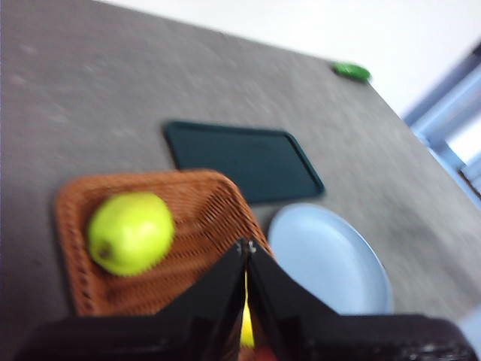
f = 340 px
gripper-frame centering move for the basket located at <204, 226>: 2.0 in to the left; 5.0 in down
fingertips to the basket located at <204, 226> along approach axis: 10.1 in
